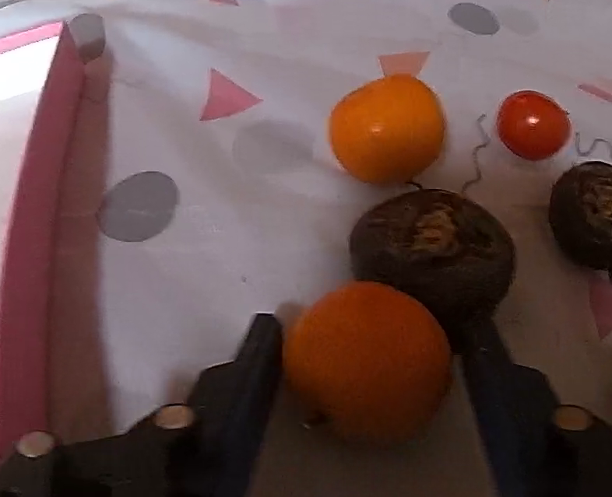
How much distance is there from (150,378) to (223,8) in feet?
0.640

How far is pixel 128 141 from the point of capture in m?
0.175

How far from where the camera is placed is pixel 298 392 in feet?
0.338

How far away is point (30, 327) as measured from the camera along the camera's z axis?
119 millimetres

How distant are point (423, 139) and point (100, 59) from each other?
161mm

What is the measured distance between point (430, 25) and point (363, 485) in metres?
0.224

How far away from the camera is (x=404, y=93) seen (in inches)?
5.86

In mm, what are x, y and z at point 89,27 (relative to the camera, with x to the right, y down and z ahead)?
(-113, -107, 206)

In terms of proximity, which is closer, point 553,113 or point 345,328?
point 345,328

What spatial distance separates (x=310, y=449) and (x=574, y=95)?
0.202m

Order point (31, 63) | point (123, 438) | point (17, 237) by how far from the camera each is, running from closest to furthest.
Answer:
point (123, 438)
point (17, 237)
point (31, 63)

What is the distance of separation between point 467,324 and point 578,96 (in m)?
0.159

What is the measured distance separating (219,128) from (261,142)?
0.018 m

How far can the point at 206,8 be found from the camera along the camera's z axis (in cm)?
23.0

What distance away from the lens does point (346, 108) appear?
153 millimetres

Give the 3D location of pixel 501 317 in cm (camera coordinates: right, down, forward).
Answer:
(5.8, 2.2, 13.6)

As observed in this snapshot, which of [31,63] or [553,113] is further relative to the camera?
[31,63]

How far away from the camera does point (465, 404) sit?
0.393 ft

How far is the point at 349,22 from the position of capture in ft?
0.750

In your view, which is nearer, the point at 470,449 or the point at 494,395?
the point at 494,395

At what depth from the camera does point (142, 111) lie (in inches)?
7.29

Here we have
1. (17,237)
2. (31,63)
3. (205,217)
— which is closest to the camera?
(17,237)

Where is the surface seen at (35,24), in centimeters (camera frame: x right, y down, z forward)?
(-15.5, -11.7, 21.4)
